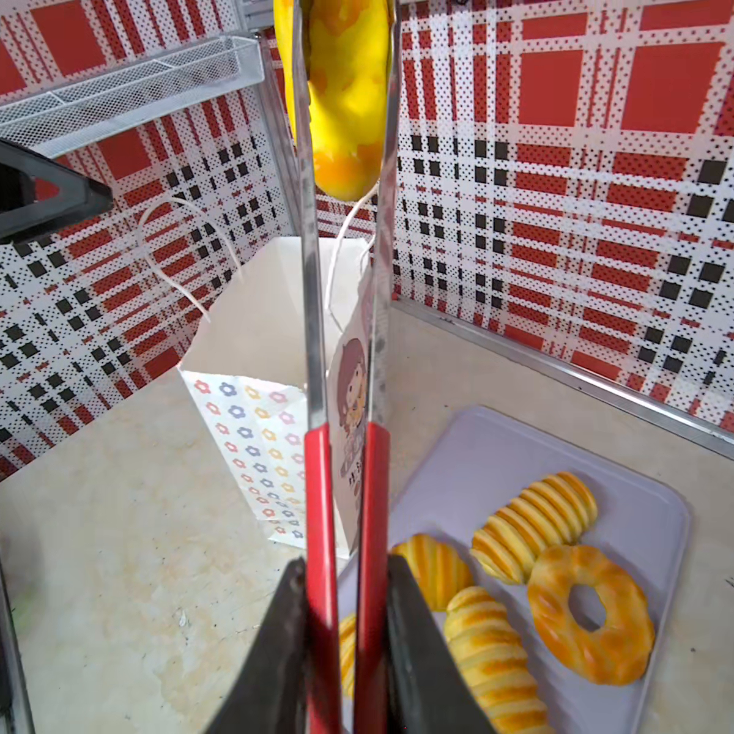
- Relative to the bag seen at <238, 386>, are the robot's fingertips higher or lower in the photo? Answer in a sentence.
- The robot's fingertips are lower in the photo.
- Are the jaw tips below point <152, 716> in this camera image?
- No.
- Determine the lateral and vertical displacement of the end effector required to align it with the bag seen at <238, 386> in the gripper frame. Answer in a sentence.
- To center the bag seen at <238, 386> on the tool axis, the gripper moves 8.0 centimetres to the left and 7.4 centimetres down.
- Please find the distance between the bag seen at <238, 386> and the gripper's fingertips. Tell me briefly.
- Around 24.1 centimetres to the bag.
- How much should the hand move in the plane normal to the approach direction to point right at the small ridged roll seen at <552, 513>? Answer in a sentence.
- It's 21.7 centimetres to the right and 23.8 centimetres down.
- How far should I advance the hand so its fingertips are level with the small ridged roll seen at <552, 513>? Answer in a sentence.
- It's 24.9 centimetres.
